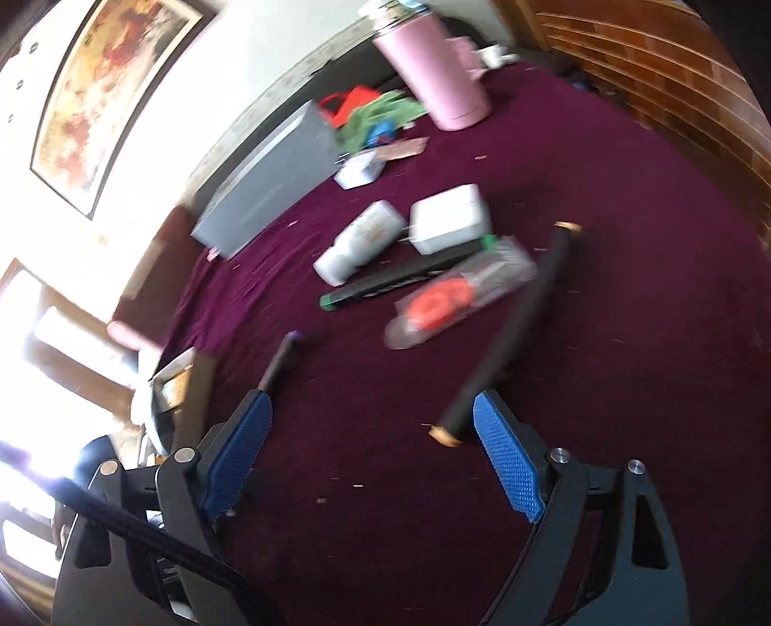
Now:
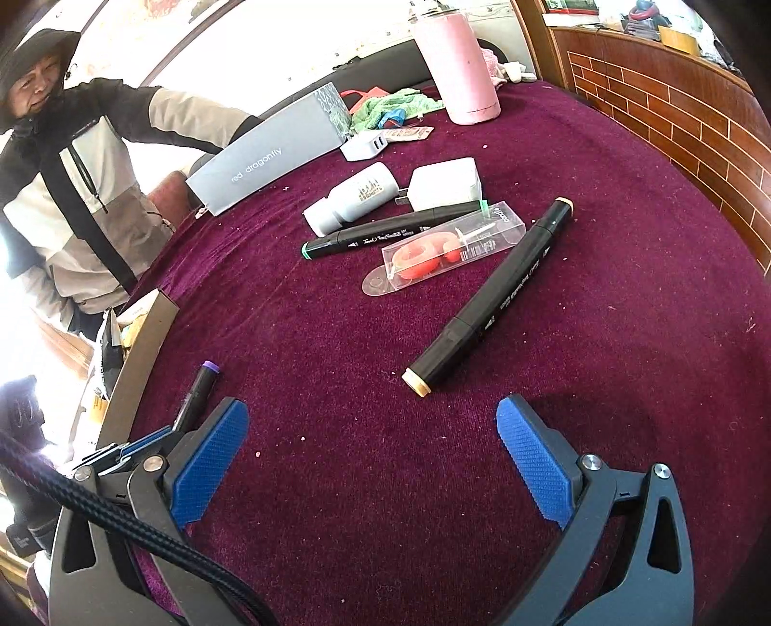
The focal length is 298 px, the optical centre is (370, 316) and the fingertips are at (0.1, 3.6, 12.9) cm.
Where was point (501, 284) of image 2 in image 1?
[515, 332]
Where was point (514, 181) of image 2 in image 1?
[516, 200]
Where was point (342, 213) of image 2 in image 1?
[353, 258]
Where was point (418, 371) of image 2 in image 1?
[448, 424]
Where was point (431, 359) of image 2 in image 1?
[458, 412]
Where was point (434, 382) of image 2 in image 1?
[463, 434]
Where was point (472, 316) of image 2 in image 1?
[490, 367]
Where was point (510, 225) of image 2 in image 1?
[516, 267]
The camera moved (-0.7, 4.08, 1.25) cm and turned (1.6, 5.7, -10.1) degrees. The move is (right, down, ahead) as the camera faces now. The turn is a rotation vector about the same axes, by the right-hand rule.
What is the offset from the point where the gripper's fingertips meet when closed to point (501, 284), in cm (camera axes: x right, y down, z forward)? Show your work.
In image 1: (515, 332)
Lens distortion: too large to triangulate
Estimated depth ≈ 13.2 cm
Right of the camera ≈ 6.3 cm
Down from the camera ≈ -1.5 cm
From the fingertips = (right, down, depth) - fingertips = (6.3, -1.5, 13.2) - (0.1, 3.6, 12.9) = (6.2, -5.1, 0.3) cm
Between the fingers? no
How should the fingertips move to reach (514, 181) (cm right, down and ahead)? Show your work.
In image 1: (516, 200)
Lens distortion: too large to triangulate
Estimated depth ≈ 19.0 cm
Right of the camera ≈ 11.0 cm
Down from the camera ≈ -10.3 cm
From the fingertips = (right, down, depth) - fingertips = (11.0, -10.3, 19.0) - (0.1, 3.6, 12.9) = (10.9, -13.9, 6.1) cm
Between the fingers? no
